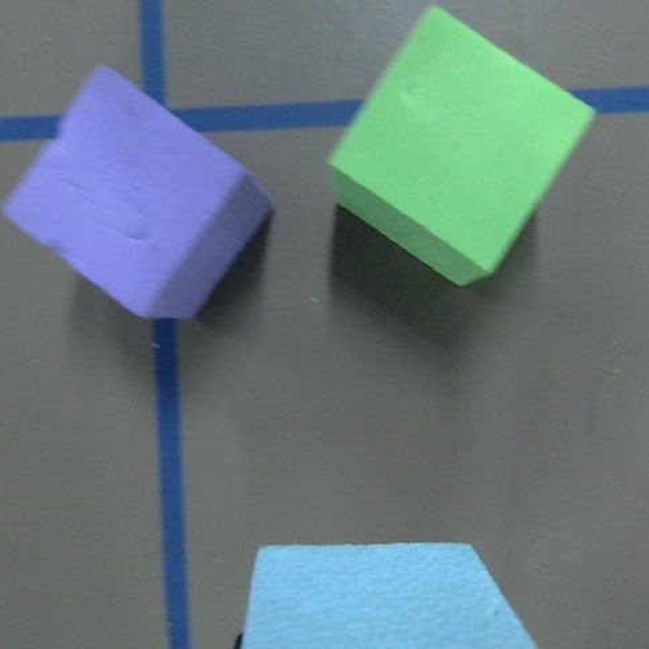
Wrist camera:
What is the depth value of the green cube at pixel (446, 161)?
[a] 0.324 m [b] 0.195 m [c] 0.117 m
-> [b] 0.195 m
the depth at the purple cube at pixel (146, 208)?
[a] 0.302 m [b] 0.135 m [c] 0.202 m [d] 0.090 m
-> [c] 0.202 m
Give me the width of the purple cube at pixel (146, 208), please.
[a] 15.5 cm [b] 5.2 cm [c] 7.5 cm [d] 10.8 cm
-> [c] 7.5 cm
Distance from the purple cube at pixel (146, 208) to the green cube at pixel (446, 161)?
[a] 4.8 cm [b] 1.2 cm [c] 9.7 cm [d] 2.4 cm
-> [c] 9.7 cm
